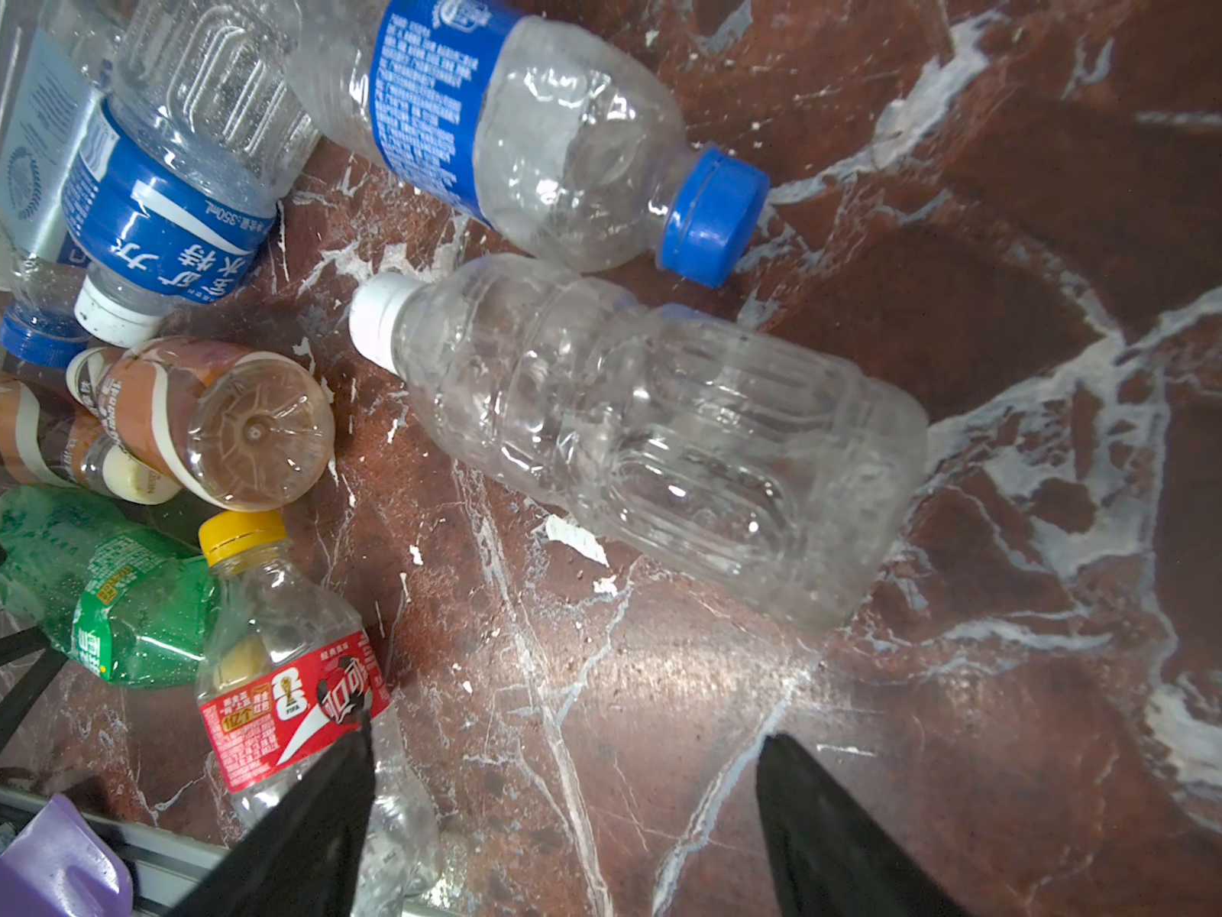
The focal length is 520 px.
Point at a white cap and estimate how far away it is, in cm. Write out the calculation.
Pixel: (386, 291)
Edges: (367, 357), (396, 272)
Size in the image = √((396 − 367)² + (357 − 272)²) = 90 px
Physical size ≈ 2.8 cm
Distance = focal length × physical size ÷ size in the image = 520 × 2.8 ÷ 90 = 16.2 cm
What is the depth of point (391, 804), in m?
0.23
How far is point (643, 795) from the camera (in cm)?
18.6
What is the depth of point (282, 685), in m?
0.19
